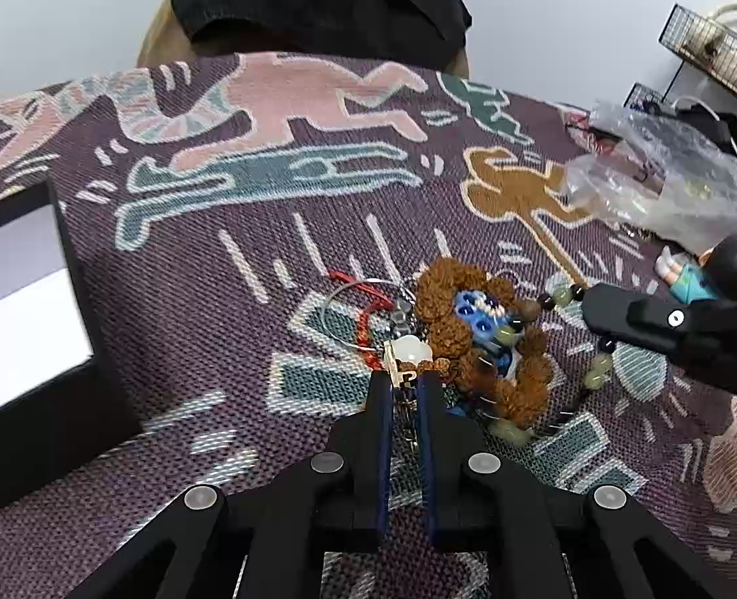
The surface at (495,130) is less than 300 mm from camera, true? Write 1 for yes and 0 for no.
0
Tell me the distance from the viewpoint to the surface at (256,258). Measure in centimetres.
around 22.5 cm
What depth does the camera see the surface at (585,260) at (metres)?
around 0.292 m
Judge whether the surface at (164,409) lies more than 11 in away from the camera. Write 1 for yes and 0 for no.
0
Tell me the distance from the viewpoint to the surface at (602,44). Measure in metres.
around 0.731 m
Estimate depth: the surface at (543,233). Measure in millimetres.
around 301 mm
